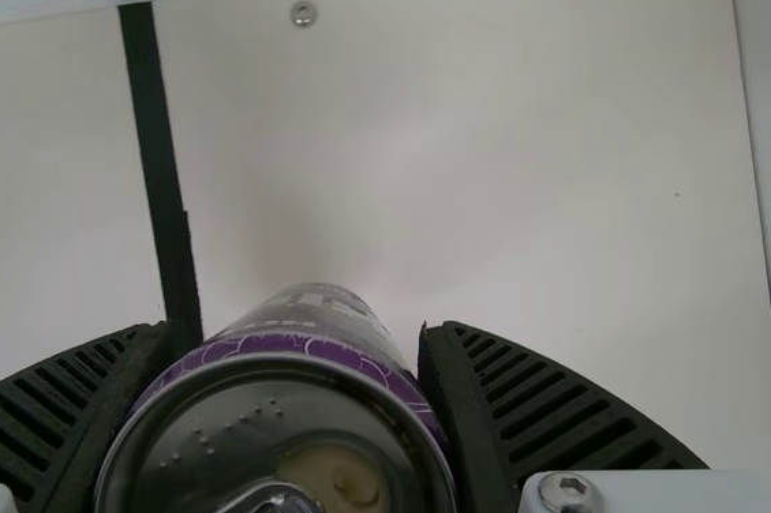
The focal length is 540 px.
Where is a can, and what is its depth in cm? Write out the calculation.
Position in the image: (274, 494)
Edge pixels: (107, 457), (442, 457)
Apparent size = 442 - 107 = 335 px
Physical size ≈ 5.0 cm
Distance = focal length * physical size / apparent size = 540 * 5.0 / 335 = 8.1 cm
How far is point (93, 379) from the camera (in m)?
0.094
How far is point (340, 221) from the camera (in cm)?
28.1
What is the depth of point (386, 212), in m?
0.280
